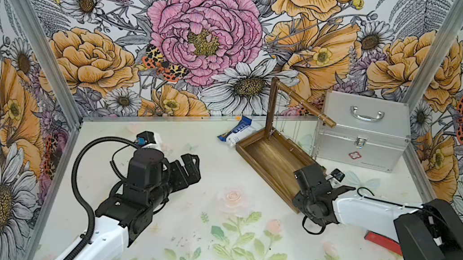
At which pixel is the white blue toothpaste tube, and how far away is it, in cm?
(239, 131), 115.8 cm
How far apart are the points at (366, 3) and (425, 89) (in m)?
0.394
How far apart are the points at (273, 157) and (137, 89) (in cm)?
52.2
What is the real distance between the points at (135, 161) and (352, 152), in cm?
72.2
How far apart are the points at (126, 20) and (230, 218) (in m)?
0.647
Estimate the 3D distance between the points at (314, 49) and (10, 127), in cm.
89.9
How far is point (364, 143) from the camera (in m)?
1.023
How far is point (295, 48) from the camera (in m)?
1.061
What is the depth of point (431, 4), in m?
0.956
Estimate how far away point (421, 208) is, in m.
0.538
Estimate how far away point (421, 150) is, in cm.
117.6
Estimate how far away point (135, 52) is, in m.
1.068
